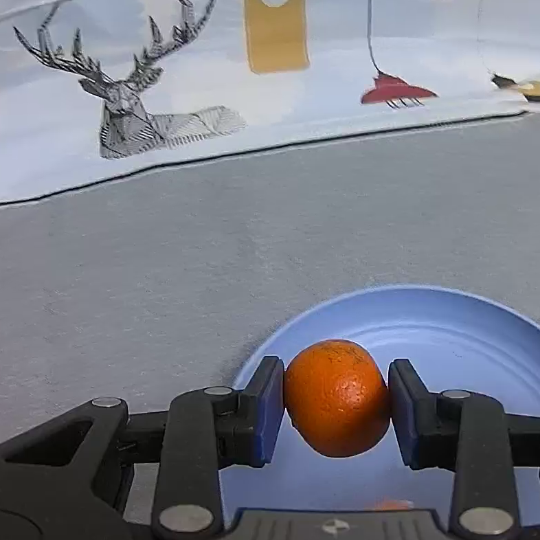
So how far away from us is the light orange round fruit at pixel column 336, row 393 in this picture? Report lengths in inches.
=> I'd say 5.4 inches.
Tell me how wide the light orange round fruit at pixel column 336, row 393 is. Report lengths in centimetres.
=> Best guess: 2.9 centimetres.
